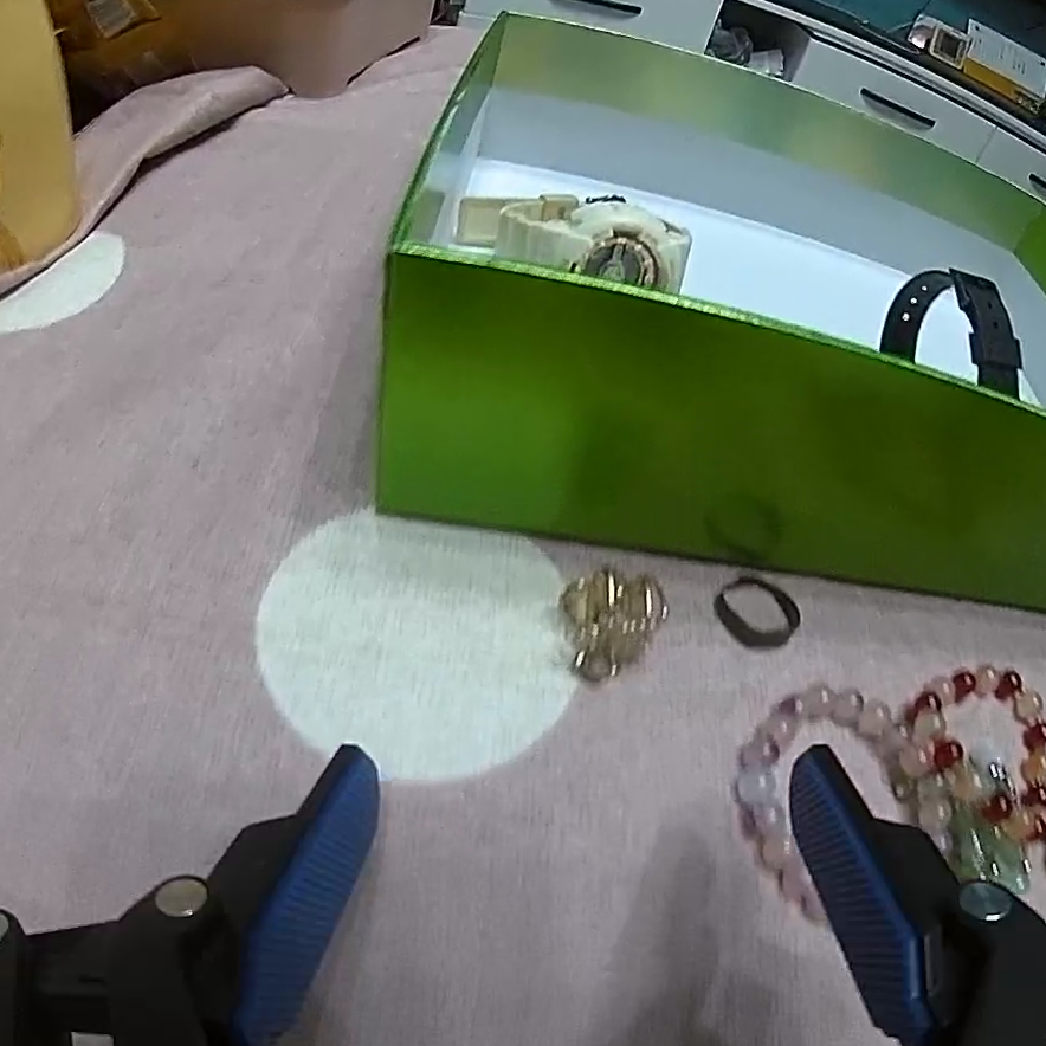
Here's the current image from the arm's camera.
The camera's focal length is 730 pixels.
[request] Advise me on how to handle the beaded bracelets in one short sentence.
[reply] Lift them gently without pulling hard, so the strings don't snap or tangle.
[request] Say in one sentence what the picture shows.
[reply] The picture shows a gripper over a pink spotted cloth with jewellery lying beside an open green box that has a watch inside.
[request] For the log: distance between the green box at pixel <795, 432> and the cream watch at pixel <593, 243>?
[reply] Approximately 9.2 cm
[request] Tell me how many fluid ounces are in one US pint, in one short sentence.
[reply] One US pint is 16 US fluid ounces.
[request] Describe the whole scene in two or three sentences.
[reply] A shiny green open box with a white interior sits on a pink cloth with white spots, holding a cream watch and a black strap. In front of it lie a gold-coloured ornament, a dark ring-shaped band and some beaded bracelets. Two blue-padded gripper fingers reach in from the bottom, and white drawers with dark handles are visible in the background.
[request] Width of the gold brooch at pixel <609, 614> please.
[reply] Approximately 2.3 cm
